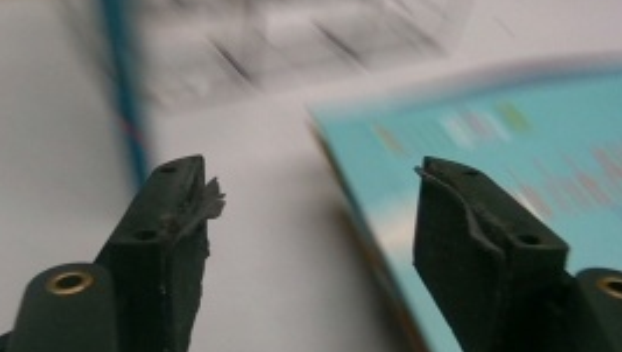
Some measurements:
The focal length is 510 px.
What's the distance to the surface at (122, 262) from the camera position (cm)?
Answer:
6.7
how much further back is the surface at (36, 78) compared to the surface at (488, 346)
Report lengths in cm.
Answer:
19.7
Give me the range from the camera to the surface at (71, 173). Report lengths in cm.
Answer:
22.5
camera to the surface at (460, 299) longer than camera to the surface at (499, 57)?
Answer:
No
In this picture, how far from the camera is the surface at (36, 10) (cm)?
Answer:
34.0
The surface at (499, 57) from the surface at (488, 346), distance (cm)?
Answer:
34.3
